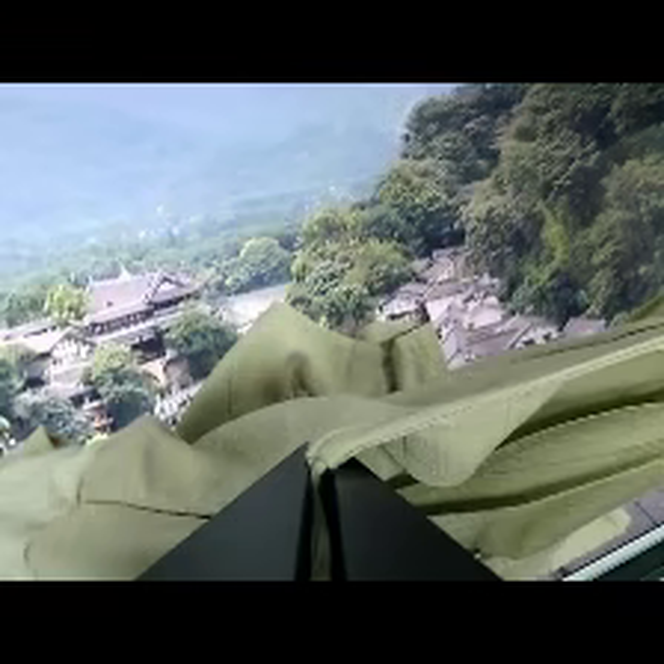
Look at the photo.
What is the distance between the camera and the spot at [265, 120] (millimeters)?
538 millimeters
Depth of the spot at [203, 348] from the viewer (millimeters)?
474 millimeters
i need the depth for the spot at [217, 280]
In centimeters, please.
49.3 centimeters
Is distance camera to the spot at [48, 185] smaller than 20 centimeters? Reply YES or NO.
NO
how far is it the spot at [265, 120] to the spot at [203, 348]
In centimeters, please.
18.7 centimeters
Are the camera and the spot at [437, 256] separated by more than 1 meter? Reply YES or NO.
NO
